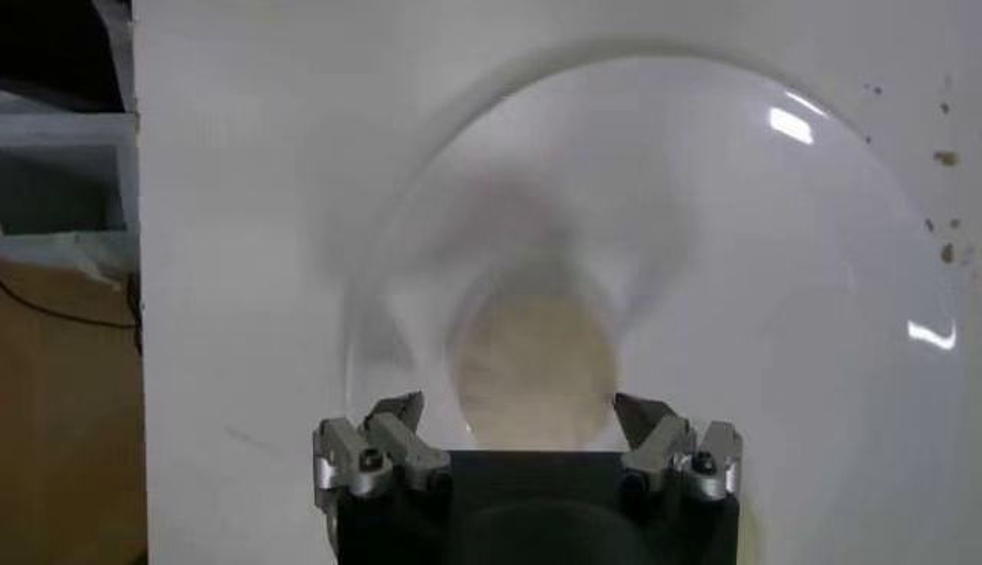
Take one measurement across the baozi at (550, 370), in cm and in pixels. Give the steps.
Physical size ~ 8.5 cm
Endpoints: (454, 370), (616, 370)
Size in the image = 616 - 454 = 162 px
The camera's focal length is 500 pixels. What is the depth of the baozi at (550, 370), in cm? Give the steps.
Distance = focal length * physical size / size in the image = 500 * 8.5 / 162 = 26.2 cm
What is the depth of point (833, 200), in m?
0.271
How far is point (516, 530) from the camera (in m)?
0.125
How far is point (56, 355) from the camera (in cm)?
86.3
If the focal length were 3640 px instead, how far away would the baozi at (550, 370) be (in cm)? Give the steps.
Distance = focal length * physical size / size in the image = 3640 * 8.5 / 162 = 191.0 cm
